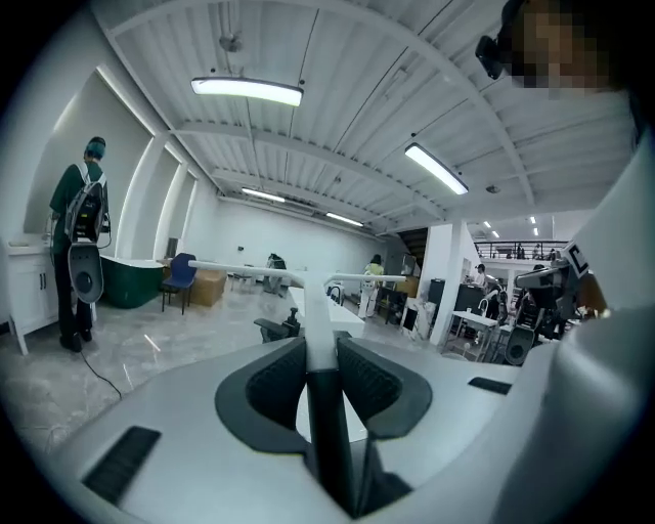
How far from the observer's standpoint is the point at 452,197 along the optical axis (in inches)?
107.04

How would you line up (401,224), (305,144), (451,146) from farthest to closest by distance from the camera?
(401,224) > (305,144) > (451,146)

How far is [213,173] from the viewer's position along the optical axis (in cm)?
339.6

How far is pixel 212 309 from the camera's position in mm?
2460

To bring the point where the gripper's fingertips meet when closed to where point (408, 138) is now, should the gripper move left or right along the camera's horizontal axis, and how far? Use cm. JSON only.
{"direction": "right", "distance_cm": 116.0}

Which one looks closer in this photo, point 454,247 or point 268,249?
point 454,247

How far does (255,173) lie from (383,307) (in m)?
5.614

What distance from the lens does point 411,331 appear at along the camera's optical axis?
3164mm

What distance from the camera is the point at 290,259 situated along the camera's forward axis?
17.479 ft

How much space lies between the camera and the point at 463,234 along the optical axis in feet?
9.653

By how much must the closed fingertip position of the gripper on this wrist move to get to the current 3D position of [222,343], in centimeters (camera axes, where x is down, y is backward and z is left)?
(101.4, -157.2, 138.2)

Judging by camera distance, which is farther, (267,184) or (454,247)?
(267,184)

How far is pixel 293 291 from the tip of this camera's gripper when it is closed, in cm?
283.5

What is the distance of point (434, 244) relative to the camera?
13.176 ft

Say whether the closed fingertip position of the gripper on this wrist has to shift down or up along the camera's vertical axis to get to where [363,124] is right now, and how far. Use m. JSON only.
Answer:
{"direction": "up", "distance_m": 1.957}

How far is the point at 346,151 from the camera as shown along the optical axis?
235.7cm

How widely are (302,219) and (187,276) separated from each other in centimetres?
398.7

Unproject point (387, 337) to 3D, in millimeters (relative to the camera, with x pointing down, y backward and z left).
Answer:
(1658, -3114, -1347)

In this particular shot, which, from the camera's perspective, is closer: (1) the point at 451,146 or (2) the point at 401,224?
(1) the point at 451,146

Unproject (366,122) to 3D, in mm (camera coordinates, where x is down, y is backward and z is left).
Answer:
(-1897, -1621, -541)

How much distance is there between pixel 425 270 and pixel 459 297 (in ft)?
4.138

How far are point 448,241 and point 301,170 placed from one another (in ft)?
14.996

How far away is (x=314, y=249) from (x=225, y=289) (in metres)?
3.145

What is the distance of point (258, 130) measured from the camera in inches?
79.14

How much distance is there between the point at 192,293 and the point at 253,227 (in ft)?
10.591

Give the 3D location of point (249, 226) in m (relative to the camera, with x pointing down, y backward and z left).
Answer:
(-1.258, -4.975, 2.691)

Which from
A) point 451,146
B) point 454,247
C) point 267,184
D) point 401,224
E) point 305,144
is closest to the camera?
point 451,146
